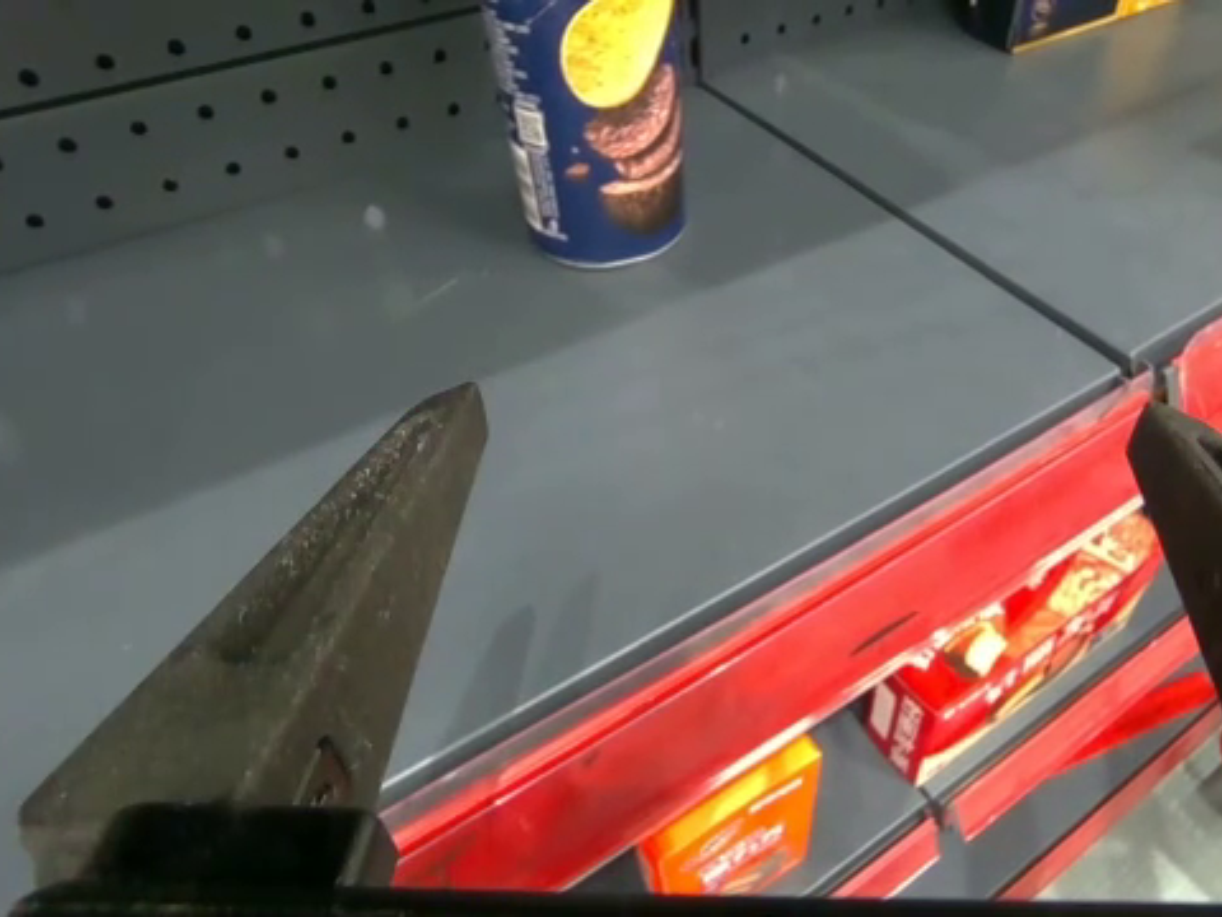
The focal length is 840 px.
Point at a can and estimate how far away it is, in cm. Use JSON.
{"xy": [584, 52], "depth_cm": 24.8}
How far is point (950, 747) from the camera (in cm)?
60.2
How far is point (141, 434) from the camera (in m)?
0.246
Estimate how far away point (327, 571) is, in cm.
8.8
